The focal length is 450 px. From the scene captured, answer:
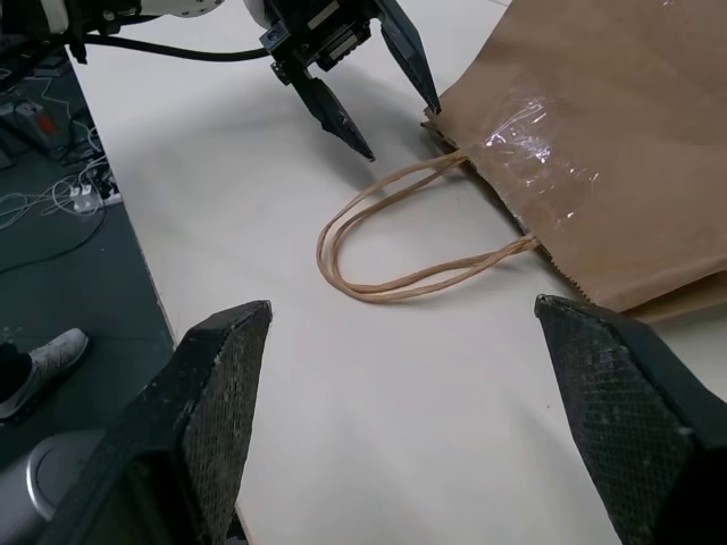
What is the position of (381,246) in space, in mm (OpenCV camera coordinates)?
(12, -14, 237)

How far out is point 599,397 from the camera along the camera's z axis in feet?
0.25

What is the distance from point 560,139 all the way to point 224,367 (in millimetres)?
213

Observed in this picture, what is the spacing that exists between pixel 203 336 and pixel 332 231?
179 millimetres

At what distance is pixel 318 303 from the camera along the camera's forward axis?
221 millimetres

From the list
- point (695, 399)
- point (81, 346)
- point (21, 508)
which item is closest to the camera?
point (695, 399)

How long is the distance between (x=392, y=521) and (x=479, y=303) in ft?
0.33

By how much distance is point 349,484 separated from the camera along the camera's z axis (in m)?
0.16

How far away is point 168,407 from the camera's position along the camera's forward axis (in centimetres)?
6.1

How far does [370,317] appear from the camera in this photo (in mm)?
212

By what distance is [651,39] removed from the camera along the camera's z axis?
20.5 cm

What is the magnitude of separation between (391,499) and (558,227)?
0.14 metres

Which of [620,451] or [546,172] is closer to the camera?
[620,451]

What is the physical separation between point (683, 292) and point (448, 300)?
9.4 cm

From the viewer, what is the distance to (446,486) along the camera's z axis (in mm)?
158

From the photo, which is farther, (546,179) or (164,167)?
(164,167)

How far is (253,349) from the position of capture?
0.295 feet

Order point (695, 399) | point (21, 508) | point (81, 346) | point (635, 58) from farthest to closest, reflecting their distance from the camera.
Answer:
point (81, 346)
point (21, 508)
point (635, 58)
point (695, 399)

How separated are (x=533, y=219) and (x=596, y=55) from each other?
0.301 feet

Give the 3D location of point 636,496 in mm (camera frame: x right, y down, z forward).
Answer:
(41, 33, 65)

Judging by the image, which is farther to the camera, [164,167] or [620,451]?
[164,167]

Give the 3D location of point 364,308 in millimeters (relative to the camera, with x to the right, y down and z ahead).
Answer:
(3, 17, 215)

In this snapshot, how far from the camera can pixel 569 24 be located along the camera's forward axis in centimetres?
23.3
